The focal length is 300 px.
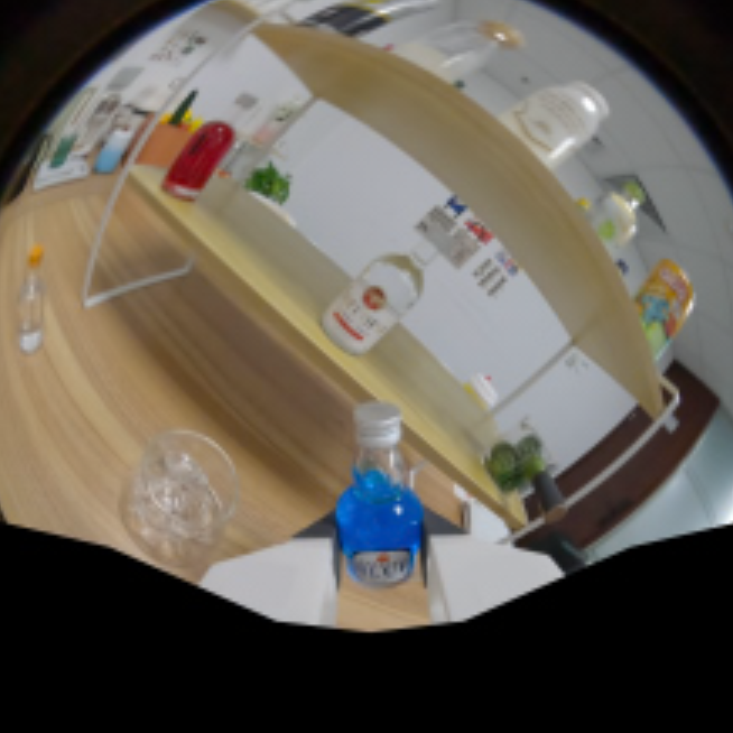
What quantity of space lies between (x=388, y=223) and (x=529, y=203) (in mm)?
1842

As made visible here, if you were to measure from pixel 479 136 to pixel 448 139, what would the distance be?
0.150 feet

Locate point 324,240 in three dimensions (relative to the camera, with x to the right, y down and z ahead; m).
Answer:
(-0.292, -0.873, 1.890)

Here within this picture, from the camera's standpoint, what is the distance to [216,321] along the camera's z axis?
1.188 ft

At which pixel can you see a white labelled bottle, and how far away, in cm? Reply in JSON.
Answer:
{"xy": [378, 304], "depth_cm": 16.9}

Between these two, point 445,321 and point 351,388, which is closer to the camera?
point 351,388

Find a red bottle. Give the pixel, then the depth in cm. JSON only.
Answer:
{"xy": [200, 159], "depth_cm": 14.5}

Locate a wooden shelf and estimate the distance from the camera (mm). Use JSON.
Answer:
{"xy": [297, 260], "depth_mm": 247}

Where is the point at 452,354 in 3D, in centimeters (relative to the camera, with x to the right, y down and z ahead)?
(62.5, -8.6, 208.3)

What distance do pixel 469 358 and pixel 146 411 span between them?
6.888 ft

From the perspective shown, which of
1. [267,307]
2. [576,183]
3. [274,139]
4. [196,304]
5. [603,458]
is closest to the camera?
[267,307]

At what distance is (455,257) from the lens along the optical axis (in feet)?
5.942

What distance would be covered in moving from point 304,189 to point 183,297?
5.995 feet

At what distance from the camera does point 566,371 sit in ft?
6.517

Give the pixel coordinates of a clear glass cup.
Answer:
[176, 492]

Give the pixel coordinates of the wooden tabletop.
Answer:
(95, 411)

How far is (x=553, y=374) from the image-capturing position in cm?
201.7

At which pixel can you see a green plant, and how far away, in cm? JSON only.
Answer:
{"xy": [267, 183], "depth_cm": 110.9}

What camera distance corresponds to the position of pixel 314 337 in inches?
6.75

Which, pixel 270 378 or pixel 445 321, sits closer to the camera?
pixel 270 378

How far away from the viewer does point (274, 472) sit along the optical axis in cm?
27.3

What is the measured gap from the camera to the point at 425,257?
6.66 inches

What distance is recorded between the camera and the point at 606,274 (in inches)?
4.93
